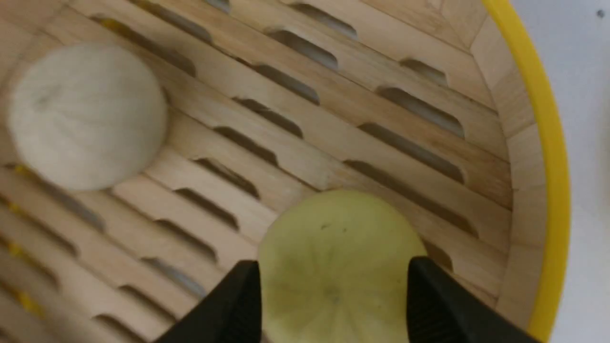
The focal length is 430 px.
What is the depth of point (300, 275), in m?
0.13
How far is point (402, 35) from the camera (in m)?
0.17
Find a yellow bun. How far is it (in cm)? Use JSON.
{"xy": [338, 247], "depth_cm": 12.6}
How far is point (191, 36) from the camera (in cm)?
17.8
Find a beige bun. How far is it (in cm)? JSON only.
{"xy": [86, 115], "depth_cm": 14.9}
